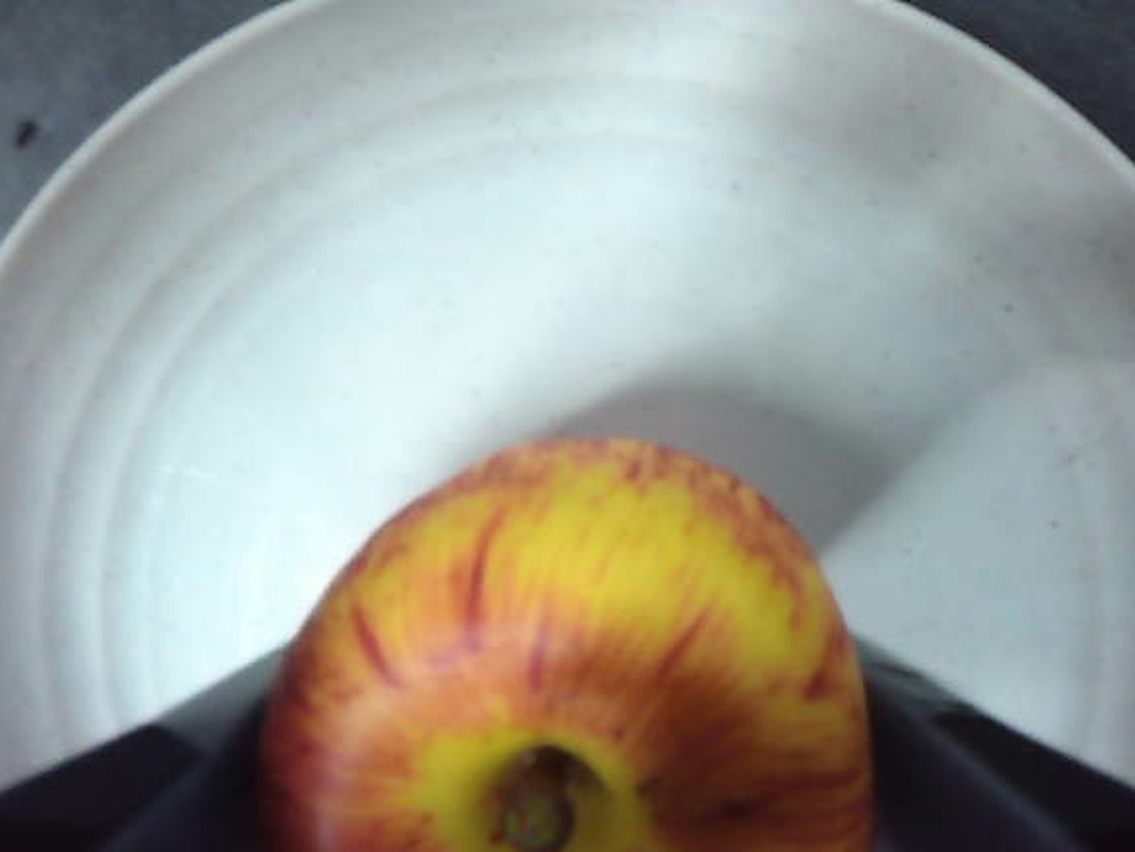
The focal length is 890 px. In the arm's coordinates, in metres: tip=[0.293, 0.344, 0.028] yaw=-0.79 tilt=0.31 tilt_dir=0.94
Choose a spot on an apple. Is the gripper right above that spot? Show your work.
Apple: at (584, 661)
Where the gripper would land: (578, 642)
Gap right in the picture: about 0.003 m
Gap up in the picture: about 0.011 m (measured in the arm's xy plane; from this camera angle, the point appears below the landing spot)
Picture right, in the arm's axes = (cos(yaw), sin(yaw)) = (cos(-0.79), sin(-0.79)) = (0.704, -0.710)
Picture up, in the arm's axes = (-sin(yaw), cos(yaw)) = (0.710, 0.704)
Move = gap right * picture right + gap up * picture up = 0.003 * (0.704, -0.710) + 0.011 * (0.710, 0.704) = (0.010, 0.006) m
Goal = tip + move = (0.293, 0.344) + (0.010, 0.006) = (0.303, 0.350) m
Distance to move = sqrt(0.010^2 + 0.006^2) = 0.012 m
Lined up (within 0.02 m)? 0.012 < 0.02, so yes
